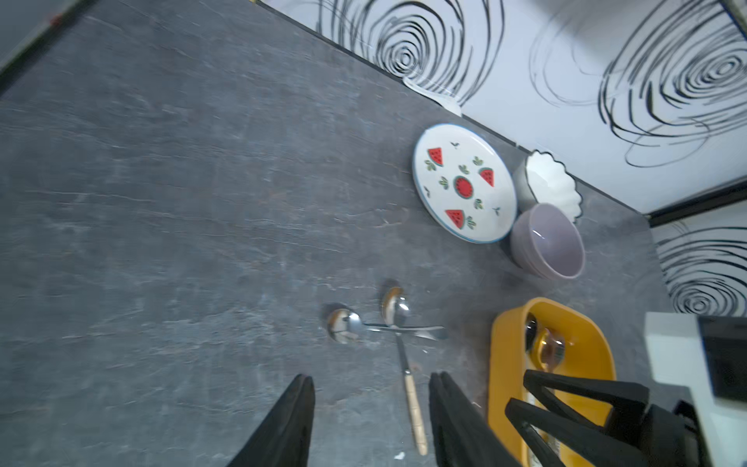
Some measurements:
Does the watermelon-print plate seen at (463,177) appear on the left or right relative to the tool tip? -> right
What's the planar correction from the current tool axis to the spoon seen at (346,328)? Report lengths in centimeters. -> 2.8 to the left, then 13.6 down
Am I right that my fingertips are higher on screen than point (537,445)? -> yes
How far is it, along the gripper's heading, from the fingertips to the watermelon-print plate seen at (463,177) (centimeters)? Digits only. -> 37.6
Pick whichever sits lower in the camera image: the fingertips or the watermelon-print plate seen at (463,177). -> the fingertips
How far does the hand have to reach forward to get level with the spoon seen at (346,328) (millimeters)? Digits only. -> 161
